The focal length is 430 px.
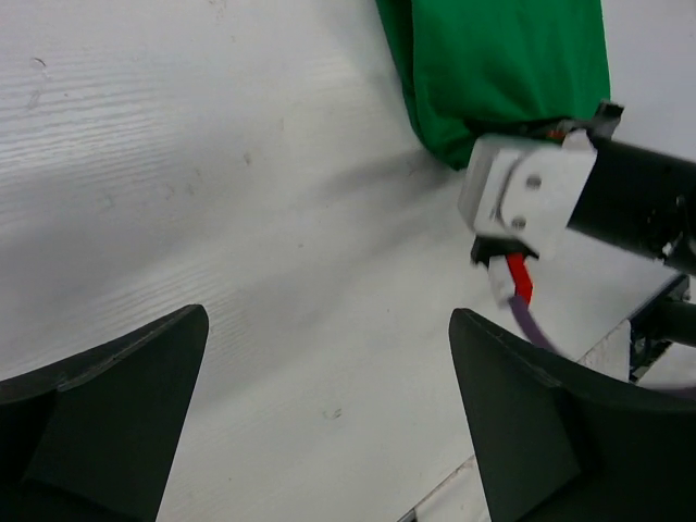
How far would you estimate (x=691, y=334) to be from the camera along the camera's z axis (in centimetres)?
59.3

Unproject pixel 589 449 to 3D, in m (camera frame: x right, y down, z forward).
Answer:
(0.041, 0.030, 0.069)

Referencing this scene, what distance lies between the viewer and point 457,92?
30.5 cm

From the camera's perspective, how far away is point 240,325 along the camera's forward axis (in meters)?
0.259

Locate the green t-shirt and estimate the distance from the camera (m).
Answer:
(501,65), 0.317 m

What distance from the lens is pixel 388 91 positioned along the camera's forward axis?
11.52 inches

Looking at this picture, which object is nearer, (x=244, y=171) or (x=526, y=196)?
(x=526, y=196)

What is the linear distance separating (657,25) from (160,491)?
665mm

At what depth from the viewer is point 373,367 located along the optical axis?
32.6 cm

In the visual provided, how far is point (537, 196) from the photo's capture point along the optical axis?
18.0cm

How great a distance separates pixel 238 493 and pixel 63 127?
23.7 cm

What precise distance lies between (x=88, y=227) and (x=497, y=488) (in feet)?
0.673

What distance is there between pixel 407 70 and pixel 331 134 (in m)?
0.074

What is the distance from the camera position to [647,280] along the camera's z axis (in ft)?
1.949

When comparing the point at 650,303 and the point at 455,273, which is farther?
the point at 650,303

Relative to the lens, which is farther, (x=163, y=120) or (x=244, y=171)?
(x=244, y=171)

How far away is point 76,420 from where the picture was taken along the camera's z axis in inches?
3.01

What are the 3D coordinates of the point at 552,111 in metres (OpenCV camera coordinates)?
(0.187, -0.140, 0.376)
